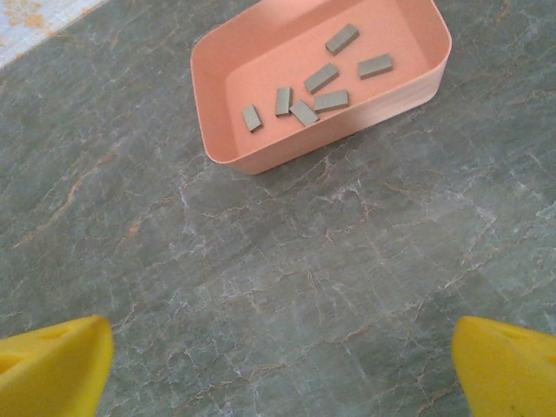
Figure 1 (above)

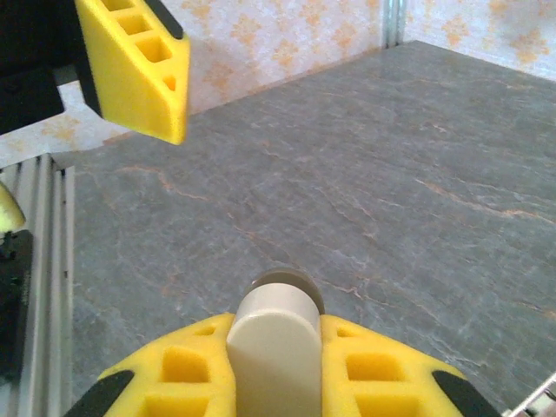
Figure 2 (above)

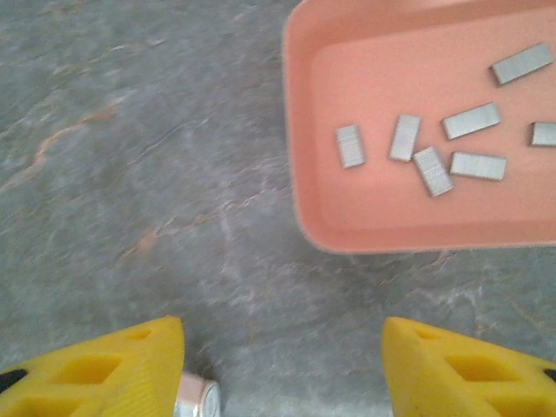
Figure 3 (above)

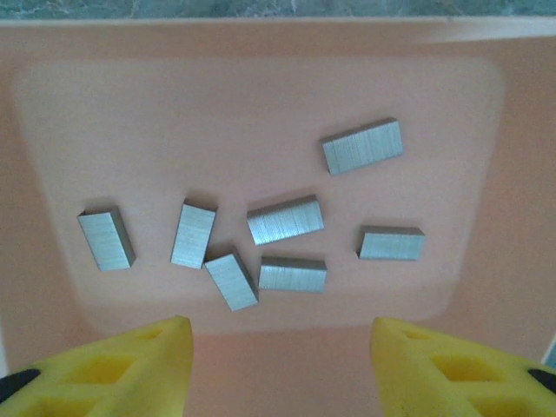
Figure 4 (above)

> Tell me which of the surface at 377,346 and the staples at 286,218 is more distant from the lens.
The staples at 286,218.
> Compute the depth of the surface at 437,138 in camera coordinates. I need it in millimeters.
About 124 millimetres.
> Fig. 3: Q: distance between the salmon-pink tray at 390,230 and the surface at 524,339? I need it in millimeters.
About 95 millimetres.
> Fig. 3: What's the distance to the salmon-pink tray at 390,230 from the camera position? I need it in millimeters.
About 201 millimetres.
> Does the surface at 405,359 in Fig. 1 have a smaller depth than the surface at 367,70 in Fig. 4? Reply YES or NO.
NO.
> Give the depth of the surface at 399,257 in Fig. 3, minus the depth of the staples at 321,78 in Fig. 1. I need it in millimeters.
-75 millimetres.
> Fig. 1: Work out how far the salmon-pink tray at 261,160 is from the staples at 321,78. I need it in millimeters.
About 89 millimetres.
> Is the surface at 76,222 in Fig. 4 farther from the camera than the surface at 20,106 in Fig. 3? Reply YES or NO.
NO.
